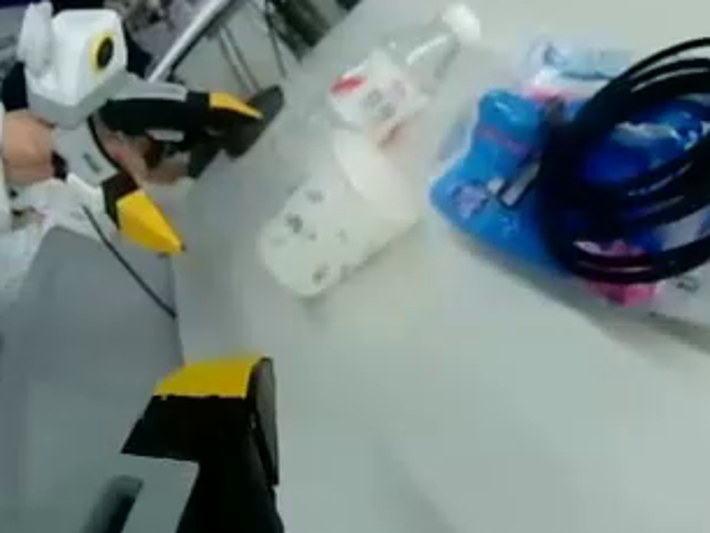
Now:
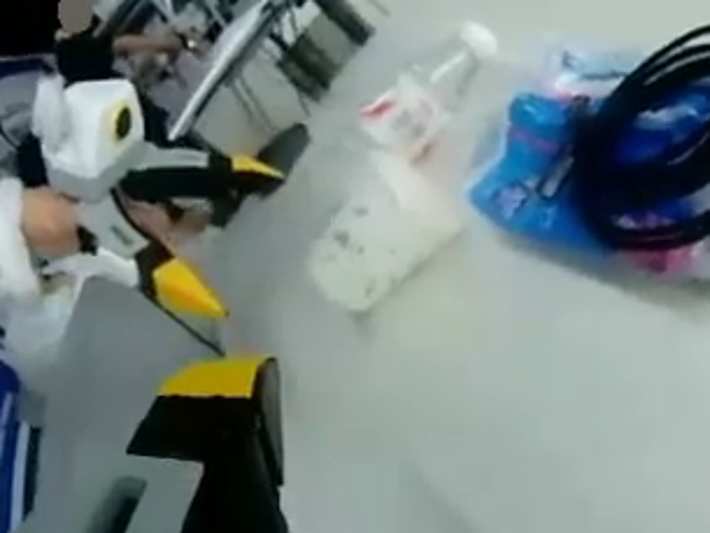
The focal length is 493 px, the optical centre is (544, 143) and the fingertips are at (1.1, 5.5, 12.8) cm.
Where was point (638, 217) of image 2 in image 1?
[603, 242]
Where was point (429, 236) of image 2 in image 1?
[385, 226]
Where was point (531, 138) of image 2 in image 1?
[501, 138]
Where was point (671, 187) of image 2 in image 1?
[643, 215]
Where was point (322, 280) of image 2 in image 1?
[272, 262]
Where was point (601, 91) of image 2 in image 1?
[581, 94]
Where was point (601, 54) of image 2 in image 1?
[586, 52]
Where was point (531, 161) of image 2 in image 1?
[499, 162]
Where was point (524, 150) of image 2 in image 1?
[493, 149]
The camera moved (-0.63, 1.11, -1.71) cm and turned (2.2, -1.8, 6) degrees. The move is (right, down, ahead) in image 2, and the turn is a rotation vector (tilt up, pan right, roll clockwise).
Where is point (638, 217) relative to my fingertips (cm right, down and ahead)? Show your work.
Match in image 1: (603, 242)
Lens distortion: small
Without the rotation = (603, 242) rotated by (-2.2, 1.8, -6) degrees = (630, 255)
Shift in y = 255 − 217 = 38 px
Pixels from centre = 255 − 143 = 112 px
Depth = (focal length × move down − pixels from centre × move ahead) / shift = (493 × 1.11 − 112 × (-1.71)) / 38 = (547.23 − (-191.52)) / 38 = 738.75 / 38 = 19.4 cm
Right of the camera = (x − centre x) × depth / focal length = (638 − 544) × 19.4 / 493 = 3.7 cm
Down from the camera = (y − centre y) × depth / focal length = (217 − 143) × 19.4 / 493 = 2.9 cm
From the fingertips = (right, down, depth) − fingertips = (3.7, 2.9, 19.4) − (1.1, 5.5, 12.8) = (2.6, -2.6, 6.6) cm
Would closing now pinch that exact spot? no
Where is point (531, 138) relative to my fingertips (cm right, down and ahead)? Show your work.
Match in image 1: (501, 138)
Lens distortion: small
Without the rotation = (501, 138) rotated by (-2.2, 1.8, -6) degrees = (517, 161)
Shift in y = 161 − 138 = 23 px
Pixels from centre = 161 − 143 = 18 px
Depth = (focal length × move down − pixels from centre × move ahead) / shift = (493 × 1.11 − 18 × (-1.71)) / 23 = (547.23 − (-30.78)) / 23 = 578.01 / 23 = 25.1 cm
Right of the camera = (x − centre x) × depth / focal length = (531 − 544) × 25.1 / 493 = -0.7 cm
Down from the camera = (y − centre y) × depth / focal length = (138 − 143) × 25.1 / 493 = -0.3 cm
From the fingertips = (right, down, depth) − fingertips = (-0.7, -0.3, 25.1) − (1.1, 5.5, 12.8) = (-1.8, -5.8, 12.3) cm
Would closing now pinch that exact spot? no
